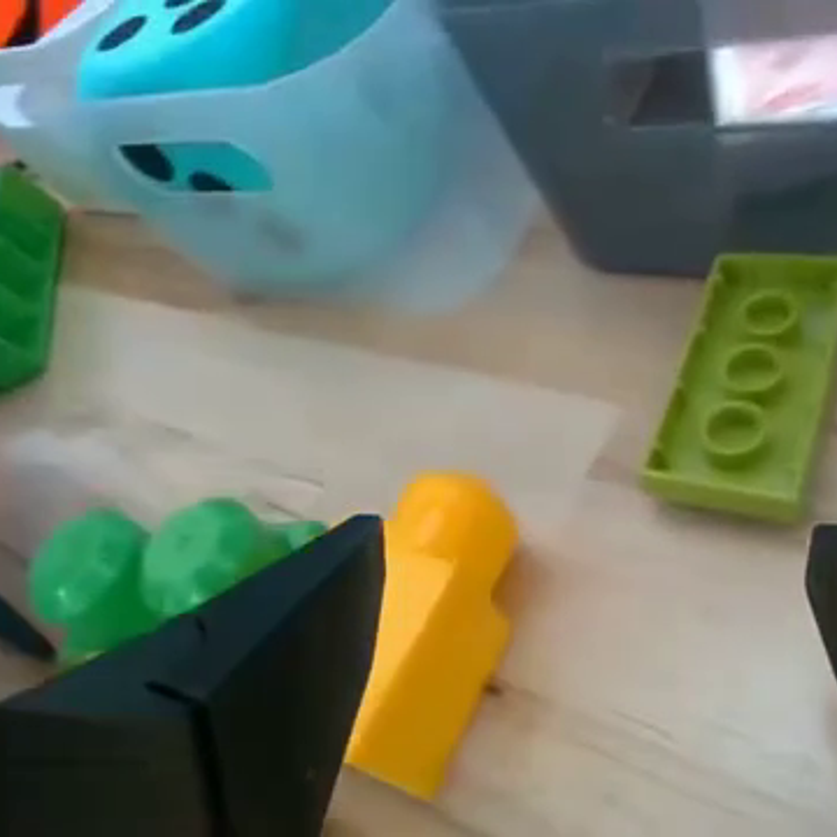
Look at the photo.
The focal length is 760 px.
If this photo were flipped top-to-bottom, on which side would the dark bin at (805, 152) appear, right or left? Answer: right
Which half of the photo, right or left, would you crop off to get rid of the part of the dark bin at (805, 152)? Answer: right
